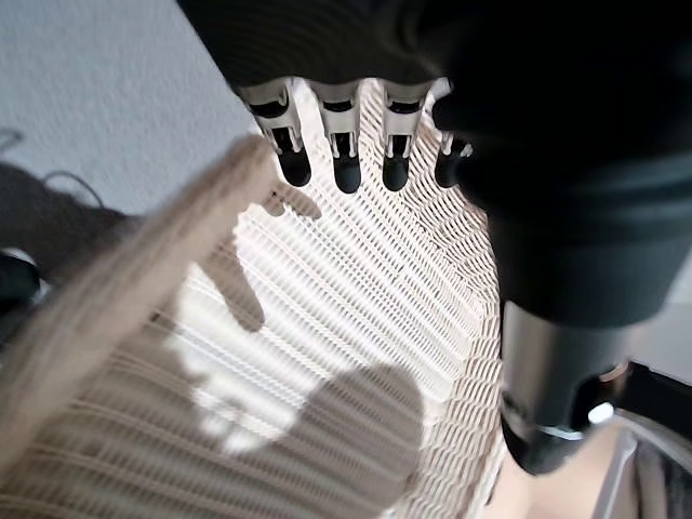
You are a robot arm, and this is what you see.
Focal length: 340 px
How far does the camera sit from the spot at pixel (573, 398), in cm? 7.2 cm
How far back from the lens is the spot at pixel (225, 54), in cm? 7.4 cm
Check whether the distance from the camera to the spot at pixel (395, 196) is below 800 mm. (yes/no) Yes
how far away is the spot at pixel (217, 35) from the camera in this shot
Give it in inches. 2.7 in
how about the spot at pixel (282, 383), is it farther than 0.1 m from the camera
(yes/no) Yes
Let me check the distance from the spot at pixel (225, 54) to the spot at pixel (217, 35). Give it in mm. 5 mm
